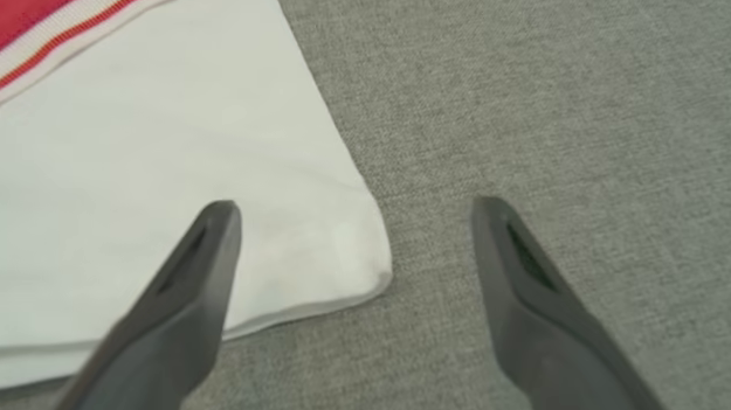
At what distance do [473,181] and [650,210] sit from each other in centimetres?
4.3

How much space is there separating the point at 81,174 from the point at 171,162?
2.3cm

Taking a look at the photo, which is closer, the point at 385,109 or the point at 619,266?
the point at 619,266

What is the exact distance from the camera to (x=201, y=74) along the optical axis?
0.159 metres

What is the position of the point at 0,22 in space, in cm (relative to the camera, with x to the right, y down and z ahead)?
(-10.8, -5.4, 16.0)

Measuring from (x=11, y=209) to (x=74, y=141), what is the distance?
0.077ft

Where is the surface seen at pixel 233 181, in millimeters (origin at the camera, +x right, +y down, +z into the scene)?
(-33, -6, 141)

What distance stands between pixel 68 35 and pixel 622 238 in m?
0.161

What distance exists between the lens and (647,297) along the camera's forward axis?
0.132m

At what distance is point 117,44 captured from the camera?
16.4 cm

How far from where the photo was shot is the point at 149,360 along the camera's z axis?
7.3cm

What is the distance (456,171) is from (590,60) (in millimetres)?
58

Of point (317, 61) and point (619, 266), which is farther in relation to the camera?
point (317, 61)

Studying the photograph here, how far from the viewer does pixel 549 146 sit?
0.500 feet

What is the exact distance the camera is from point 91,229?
13.3cm

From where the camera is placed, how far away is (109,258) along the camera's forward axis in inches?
5.08

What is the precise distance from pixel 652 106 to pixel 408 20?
0.242ft

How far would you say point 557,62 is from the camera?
16.8cm

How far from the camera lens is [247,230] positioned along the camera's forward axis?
0.134 metres

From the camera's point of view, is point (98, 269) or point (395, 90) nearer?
point (98, 269)

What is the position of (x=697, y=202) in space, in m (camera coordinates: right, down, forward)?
(0.081, -0.001, 0.144)
